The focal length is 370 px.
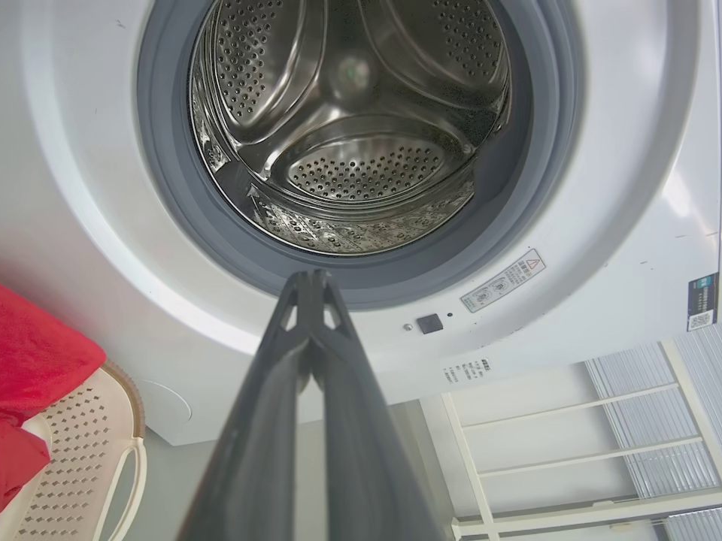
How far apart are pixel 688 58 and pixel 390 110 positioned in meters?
0.45

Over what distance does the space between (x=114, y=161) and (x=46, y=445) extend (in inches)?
12.88

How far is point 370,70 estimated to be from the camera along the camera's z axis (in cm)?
60.1

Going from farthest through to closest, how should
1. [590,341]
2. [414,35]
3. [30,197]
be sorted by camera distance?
1. [414,35]
2. [590,341]
3. [30,197]

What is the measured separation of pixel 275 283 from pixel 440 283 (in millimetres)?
164

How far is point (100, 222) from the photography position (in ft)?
1.08

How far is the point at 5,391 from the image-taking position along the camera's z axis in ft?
1.08

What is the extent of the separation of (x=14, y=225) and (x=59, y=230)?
5.0 cm

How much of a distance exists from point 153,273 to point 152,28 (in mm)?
231

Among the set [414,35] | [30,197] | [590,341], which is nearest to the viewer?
[30,197]

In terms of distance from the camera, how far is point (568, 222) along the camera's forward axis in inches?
13.12

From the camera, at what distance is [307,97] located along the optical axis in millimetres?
626

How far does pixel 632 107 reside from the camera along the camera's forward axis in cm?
27.7

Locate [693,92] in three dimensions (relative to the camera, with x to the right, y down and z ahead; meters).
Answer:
(0.221, -0.119, 0.258)

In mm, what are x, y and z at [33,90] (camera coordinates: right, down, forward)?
(-257, -142, 253)

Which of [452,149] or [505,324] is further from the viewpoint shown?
[452,149]

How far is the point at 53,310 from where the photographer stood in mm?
386

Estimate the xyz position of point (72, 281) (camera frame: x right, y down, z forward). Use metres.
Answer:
(-0.307, 0.012, 0.360)

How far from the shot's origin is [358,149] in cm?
68.7

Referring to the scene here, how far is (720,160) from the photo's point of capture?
0.936 feet

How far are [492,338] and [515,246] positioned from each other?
4.00 inches

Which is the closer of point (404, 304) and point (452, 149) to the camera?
point (404, 304)

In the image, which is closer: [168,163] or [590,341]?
[168,163]
